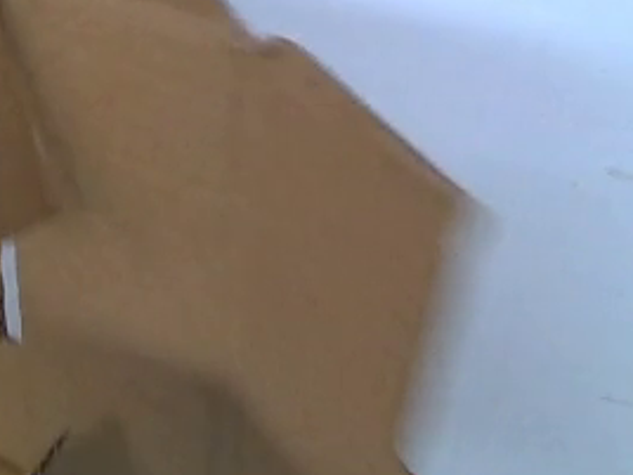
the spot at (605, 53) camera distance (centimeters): 31
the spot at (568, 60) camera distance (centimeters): 31
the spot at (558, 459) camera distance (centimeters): 25
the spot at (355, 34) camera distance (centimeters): 32
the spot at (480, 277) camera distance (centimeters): 28
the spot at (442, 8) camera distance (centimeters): 33
